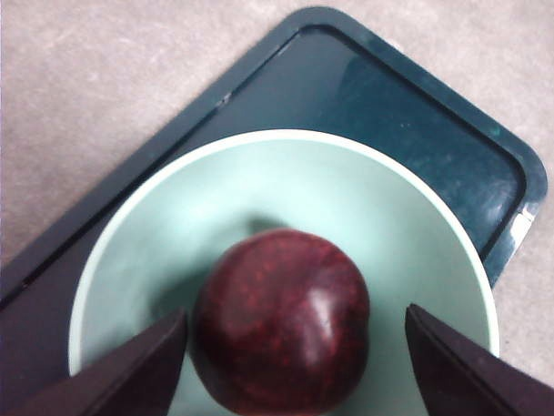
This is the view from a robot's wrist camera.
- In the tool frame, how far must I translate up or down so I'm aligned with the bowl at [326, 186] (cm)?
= up 2.8
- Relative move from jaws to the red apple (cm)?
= left 0.5, up 0.7, back 0.6
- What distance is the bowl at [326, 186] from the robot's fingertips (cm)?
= 5.5
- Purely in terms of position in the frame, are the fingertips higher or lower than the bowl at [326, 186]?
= lower
